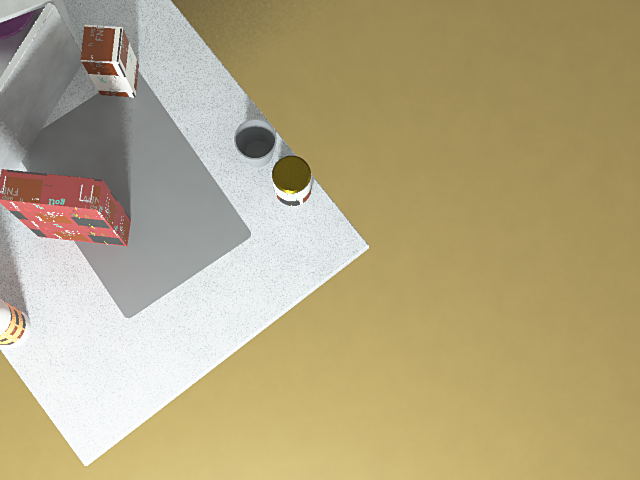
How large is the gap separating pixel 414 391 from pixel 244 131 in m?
0.974

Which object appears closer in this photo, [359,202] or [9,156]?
[9,156]

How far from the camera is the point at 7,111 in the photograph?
2194 millimetres

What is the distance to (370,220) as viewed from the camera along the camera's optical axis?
10.135 feet

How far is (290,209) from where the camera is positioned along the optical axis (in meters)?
2.357

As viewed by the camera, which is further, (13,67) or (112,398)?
(112,398)

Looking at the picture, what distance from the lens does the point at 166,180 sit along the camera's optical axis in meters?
2.370

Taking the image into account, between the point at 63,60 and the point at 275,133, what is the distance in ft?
1.427

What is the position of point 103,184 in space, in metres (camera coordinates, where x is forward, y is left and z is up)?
(2.066, 0.371, 0.095)

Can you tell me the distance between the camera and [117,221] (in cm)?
222.1

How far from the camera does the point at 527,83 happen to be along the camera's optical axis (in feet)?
10.374

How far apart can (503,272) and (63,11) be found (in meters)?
1.314

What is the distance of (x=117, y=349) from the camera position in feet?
7.555

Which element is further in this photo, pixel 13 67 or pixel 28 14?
pixel 28 14

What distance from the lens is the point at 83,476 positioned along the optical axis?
296.2 centimetres

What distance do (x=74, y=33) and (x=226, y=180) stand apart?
42.9 cm

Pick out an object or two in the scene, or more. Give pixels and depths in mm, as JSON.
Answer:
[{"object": "can", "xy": [292, 180], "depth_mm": 2255}, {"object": "box", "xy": [109, 60], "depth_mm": 2208}]

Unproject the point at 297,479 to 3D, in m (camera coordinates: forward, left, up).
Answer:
(2.957, 0.055, -0.587)
